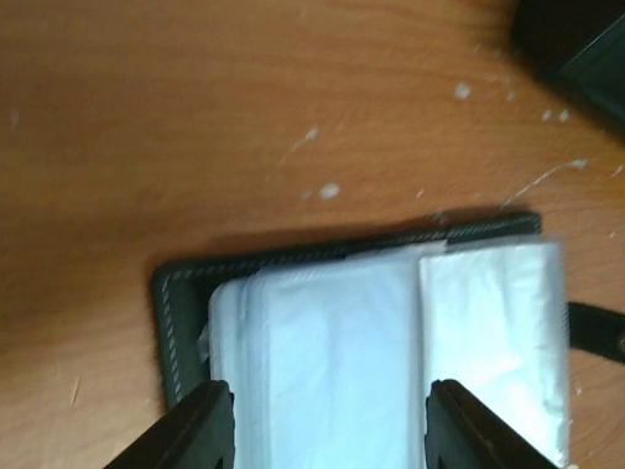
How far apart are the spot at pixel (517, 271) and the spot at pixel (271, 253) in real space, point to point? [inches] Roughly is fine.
approx. 4 inches
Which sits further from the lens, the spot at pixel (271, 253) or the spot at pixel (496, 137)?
the spot at pixel (496, 137)
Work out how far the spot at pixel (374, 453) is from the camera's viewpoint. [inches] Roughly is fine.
approx. 6 inches
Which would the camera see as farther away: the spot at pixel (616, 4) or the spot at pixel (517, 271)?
the spot at pixel (517, 271)
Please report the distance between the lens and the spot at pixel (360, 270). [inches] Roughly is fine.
approx. 6 inches
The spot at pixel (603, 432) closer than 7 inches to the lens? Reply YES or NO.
NO
